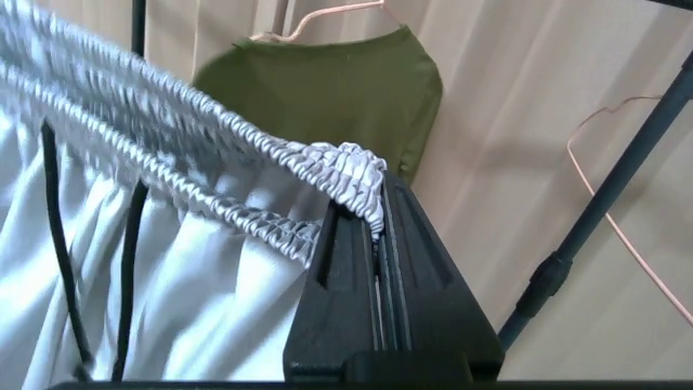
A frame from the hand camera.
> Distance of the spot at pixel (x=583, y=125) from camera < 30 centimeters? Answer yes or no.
no
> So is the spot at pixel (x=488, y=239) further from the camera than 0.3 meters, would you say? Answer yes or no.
yes
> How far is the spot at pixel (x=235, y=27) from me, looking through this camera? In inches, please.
25.2
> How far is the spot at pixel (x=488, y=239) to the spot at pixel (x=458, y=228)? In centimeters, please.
6.2
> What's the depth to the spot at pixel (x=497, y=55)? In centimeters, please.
54.4
